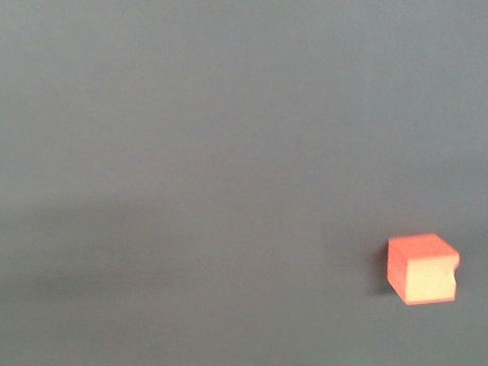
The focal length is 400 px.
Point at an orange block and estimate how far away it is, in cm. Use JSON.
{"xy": [422, 262], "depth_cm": 47.9}
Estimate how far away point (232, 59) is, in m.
0.45
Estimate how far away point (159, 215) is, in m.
0.53
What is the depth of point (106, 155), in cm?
50.3
